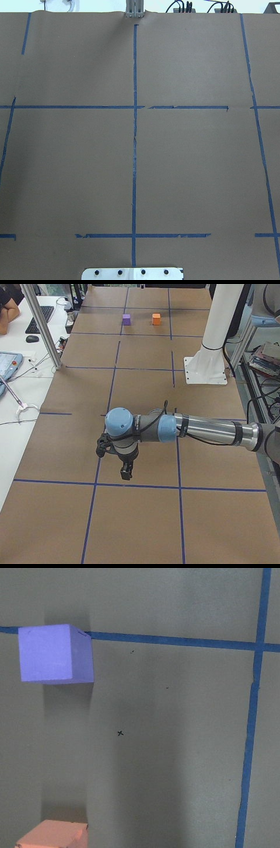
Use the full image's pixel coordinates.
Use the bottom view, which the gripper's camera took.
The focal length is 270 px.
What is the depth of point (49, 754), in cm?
36.0
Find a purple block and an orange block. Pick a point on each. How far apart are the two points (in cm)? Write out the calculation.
Purple block: at (55, 653), depth ≈ 29.4 cm
Orange block: at (52, 834), depth ≈ 32.5 cm
Difference across the image ≈ 21.4 cm
Depth difference = 32.5 − 29.4 = 3.1 cm
Distance = √(difference across the image² + depth difference²) = √(21.4² + 3.1²) = 21.6 cm
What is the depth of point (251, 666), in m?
0.337
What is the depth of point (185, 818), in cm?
34.9
